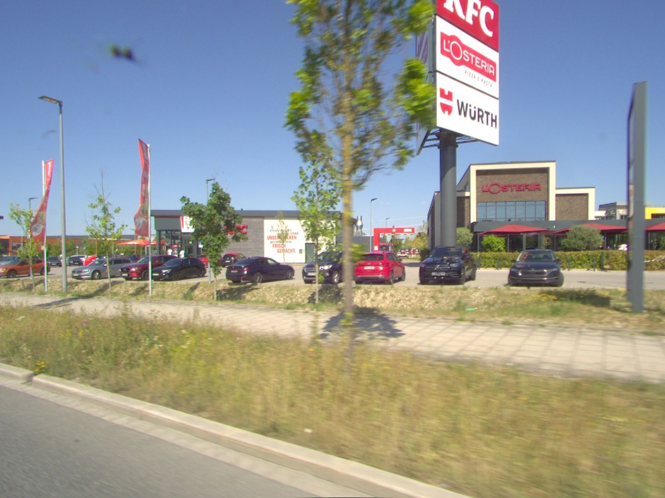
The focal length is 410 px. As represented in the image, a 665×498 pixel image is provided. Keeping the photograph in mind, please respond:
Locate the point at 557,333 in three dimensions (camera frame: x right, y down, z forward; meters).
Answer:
(3.80, 1.38, 6.78)

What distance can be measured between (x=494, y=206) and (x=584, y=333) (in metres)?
36.5

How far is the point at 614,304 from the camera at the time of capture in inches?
370

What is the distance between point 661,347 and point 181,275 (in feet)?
86.7

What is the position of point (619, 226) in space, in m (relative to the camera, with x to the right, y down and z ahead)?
(24.62, -1.83, 34.42)

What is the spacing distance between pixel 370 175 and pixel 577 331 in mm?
5000

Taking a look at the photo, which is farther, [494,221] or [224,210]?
[494,221]

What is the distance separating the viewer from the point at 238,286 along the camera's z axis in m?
22.1

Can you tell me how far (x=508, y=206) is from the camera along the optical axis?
40.5m

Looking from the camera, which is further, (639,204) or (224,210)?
(224,210)

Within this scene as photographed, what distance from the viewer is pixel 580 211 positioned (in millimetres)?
39017

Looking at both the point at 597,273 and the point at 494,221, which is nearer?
the point at 597,273

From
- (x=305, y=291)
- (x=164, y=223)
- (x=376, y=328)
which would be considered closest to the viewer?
(x=376, y=328)

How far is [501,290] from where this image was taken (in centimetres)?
1544

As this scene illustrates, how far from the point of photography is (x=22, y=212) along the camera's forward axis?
24355 millimetres

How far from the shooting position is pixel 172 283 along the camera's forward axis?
2517 centimetres

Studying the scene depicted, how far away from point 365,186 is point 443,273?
45.7 ft

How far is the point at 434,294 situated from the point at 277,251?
33.9 metres

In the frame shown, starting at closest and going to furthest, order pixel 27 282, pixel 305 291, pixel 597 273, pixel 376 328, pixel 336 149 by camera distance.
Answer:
1. pixel 336 149
2. pixel 376 328
3. pixel 305 291
4. pixel 597 273
5. pixel 27 282

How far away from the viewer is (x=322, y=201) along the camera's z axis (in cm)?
1516

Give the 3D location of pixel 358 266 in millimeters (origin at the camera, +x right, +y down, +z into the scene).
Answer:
(291, 190, 4558)

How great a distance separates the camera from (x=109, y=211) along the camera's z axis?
2128 centimetres

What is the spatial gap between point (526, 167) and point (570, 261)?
17.5m
